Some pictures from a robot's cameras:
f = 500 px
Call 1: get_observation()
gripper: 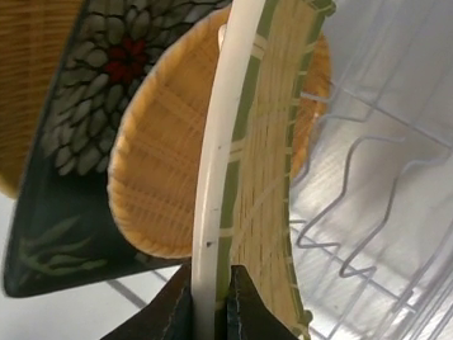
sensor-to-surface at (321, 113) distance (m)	0.384
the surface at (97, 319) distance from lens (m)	0.510
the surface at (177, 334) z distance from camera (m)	0.096
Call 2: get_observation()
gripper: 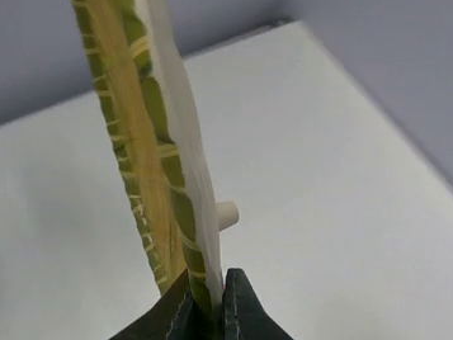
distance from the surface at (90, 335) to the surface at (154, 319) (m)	0.508
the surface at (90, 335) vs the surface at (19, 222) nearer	surface at (90, 335)
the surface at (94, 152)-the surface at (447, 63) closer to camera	surface at (447, 63)
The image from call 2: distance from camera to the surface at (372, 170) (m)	0.688
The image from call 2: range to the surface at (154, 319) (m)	0.097
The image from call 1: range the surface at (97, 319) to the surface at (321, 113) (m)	0.313
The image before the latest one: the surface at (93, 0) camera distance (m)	0.212
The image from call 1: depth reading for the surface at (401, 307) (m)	0.369
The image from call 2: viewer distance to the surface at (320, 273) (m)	0.597
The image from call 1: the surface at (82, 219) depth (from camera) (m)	0.262
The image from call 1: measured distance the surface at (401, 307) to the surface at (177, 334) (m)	0.317
